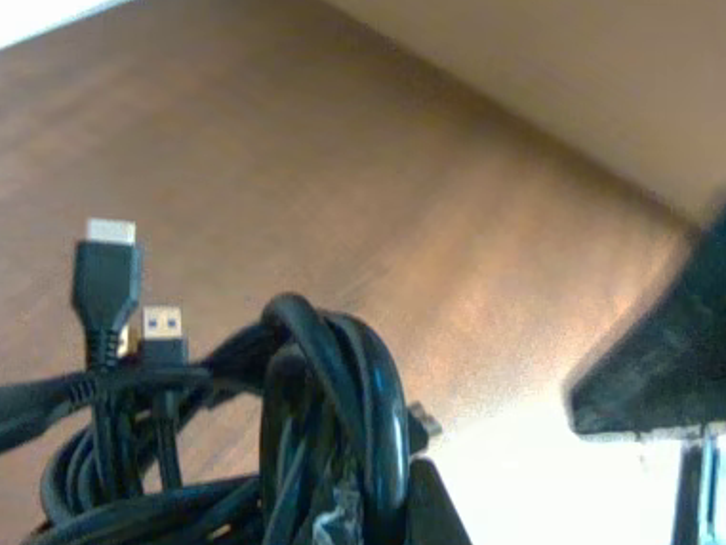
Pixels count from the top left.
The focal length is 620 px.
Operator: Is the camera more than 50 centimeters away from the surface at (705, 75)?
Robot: Yes
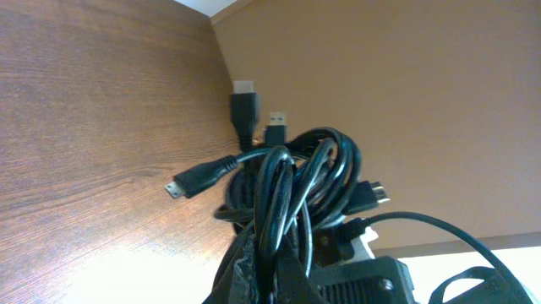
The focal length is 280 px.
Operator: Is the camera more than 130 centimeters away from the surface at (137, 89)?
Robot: No
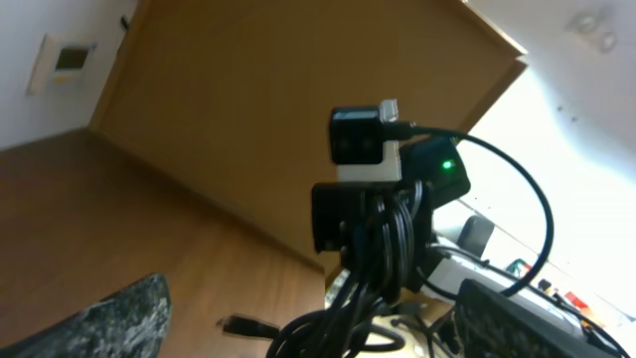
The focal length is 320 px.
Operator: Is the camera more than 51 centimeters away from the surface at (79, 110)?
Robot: Yes
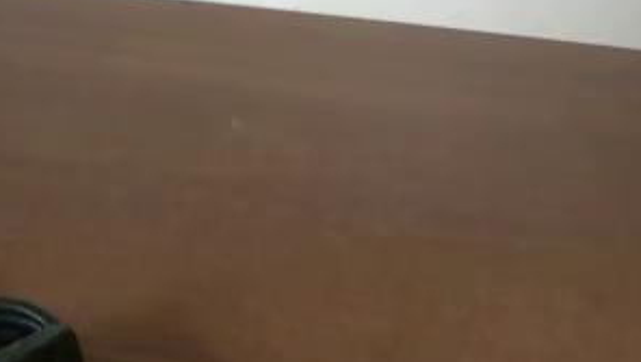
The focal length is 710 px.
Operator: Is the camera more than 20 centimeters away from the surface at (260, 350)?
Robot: Yes
